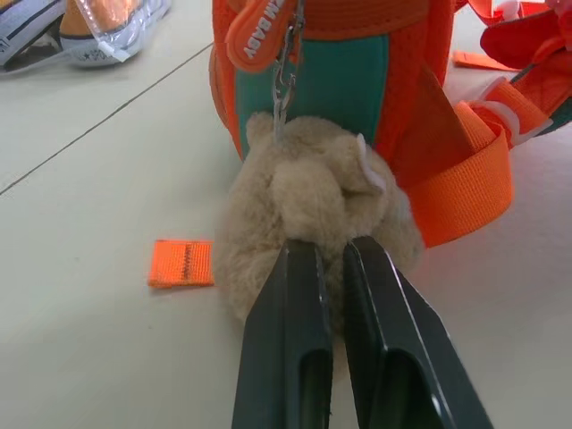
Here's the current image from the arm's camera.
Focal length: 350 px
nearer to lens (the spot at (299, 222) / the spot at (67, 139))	The spot at (299, 222)
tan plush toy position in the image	(313, 188)
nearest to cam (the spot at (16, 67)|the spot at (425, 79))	The spot at (425, 79)
